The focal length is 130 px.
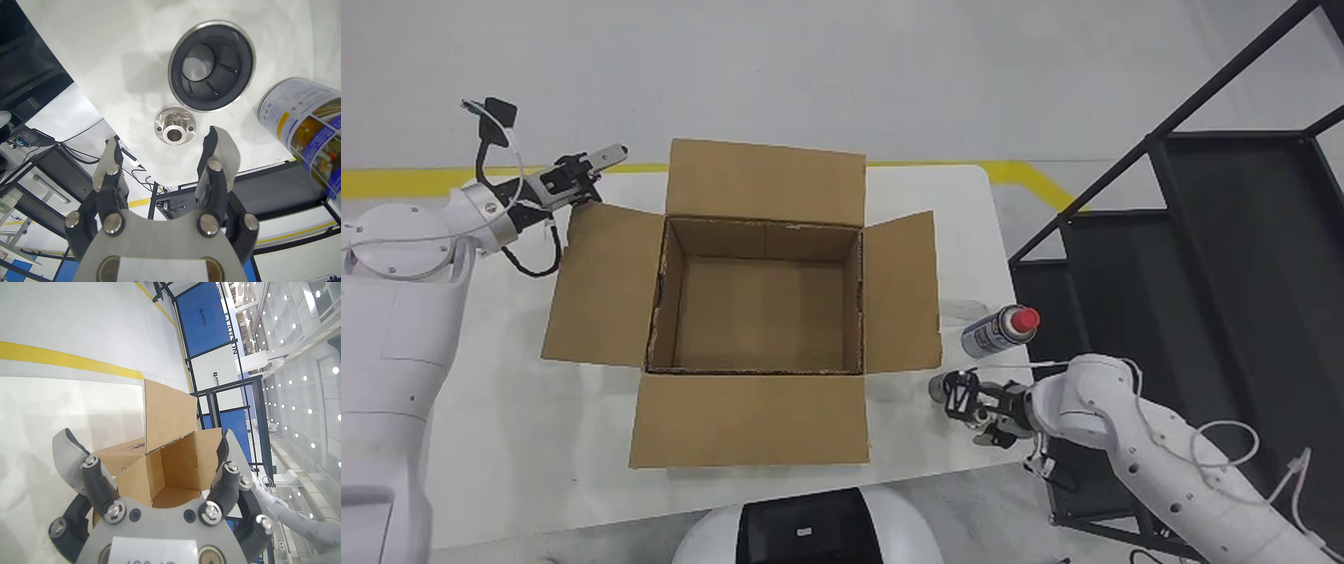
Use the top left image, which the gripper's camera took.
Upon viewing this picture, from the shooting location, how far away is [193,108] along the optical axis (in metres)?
0.088

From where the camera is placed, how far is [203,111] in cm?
8.9

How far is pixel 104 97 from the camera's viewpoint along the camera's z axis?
163mm

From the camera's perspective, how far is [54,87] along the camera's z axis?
480 mm

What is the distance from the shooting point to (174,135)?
164 millimetres

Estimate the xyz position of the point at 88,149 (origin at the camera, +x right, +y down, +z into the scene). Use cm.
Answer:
(-60.4, 9.9, 97.7)

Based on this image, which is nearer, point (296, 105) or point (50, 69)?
point (296, 105)

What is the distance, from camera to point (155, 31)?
4.70 inches

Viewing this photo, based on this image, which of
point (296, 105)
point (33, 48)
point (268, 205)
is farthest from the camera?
point (268, 205)

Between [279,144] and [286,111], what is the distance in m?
0.091

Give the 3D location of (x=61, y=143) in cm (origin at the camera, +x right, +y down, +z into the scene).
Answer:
(-79.4, 5.0, 94.1)

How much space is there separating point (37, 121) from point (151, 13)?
1.976 ft

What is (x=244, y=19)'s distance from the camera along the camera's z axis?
10.5 cm

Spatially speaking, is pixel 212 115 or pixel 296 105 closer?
pixel 296 105

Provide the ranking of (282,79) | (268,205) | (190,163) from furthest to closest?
(268,205), (190,163), (282,79)

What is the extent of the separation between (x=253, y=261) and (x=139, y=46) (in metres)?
2.647

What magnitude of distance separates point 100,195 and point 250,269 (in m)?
2.576

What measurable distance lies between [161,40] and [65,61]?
11.7cm

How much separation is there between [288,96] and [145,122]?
0.161 metres

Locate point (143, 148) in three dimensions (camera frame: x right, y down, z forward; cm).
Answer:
(-3.7, 1.9, 20.6)

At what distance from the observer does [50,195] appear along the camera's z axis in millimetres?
1298

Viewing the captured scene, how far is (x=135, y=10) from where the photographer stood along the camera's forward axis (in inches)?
4.37

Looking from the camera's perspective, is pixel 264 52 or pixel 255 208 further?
pixel 255 208
